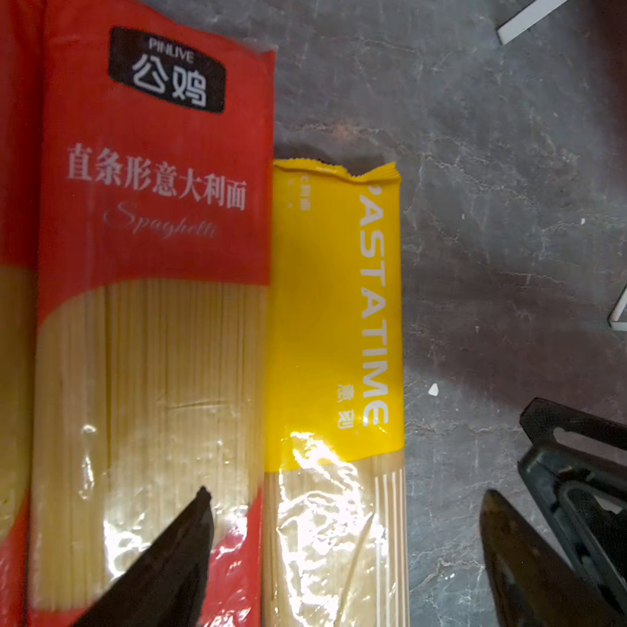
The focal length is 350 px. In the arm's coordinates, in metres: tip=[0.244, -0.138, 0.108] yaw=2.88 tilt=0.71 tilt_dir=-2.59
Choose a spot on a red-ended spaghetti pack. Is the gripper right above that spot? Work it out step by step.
Red-ended spaghetti pack: at (157, 94)
Where the gripper would land: (255, 435)
Offset right in the image ~ -0.042 m
Offset up in the image ~ 0.130 m
Image right, in the arm's axes = (cos(yaw), sin(yaw)) = (cos(2.88), sin(2.88)) = (-0.966, 0.259)
Image up, in the arm's axes = (-sin(yaw), cos(yaw)) = (-0.259, -0.966)
Move = offset right * image right + offset up * image up = -0.042 * (-0.966, 0.259) + 0.130 * (-0.259, -0.966) = (0.007, -0.136) m
Goal = tip + move = (0.244, -0.138) + (0.007, -0.136) = (0.251, -0.274) m
Length of the move = sqrt(0.007**2 + (-0.136)**2) = 0.136 m
Lined up (within 0.02 m)? 0.136 >= 0.02, so no
